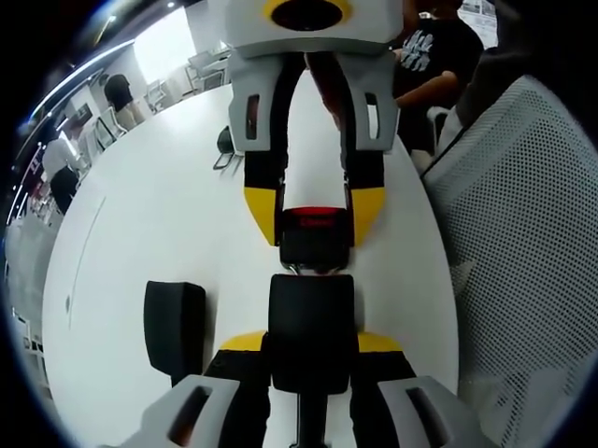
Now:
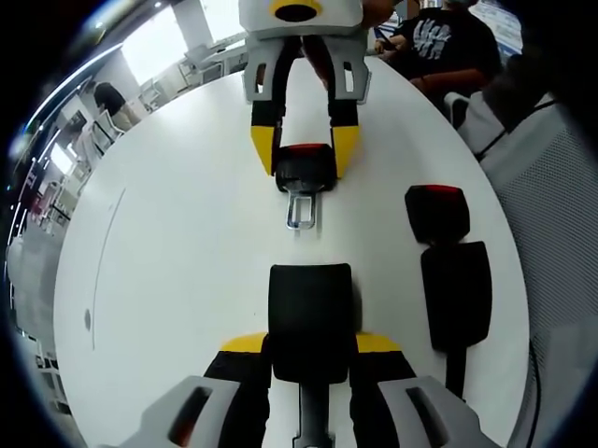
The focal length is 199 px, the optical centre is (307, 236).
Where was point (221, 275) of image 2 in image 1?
[142, 276]
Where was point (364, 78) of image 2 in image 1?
moved
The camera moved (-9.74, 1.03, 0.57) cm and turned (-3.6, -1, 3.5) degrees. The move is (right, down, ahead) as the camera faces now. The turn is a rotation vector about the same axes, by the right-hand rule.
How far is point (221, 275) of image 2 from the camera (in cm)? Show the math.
In image 1: (142, 276)
Lens distortion: too large to triangulate
Depth ~ 15.2 cm
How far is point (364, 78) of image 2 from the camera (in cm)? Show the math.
In image 1: it moved, so can't triangulate
Depth ~ 11.2 cm
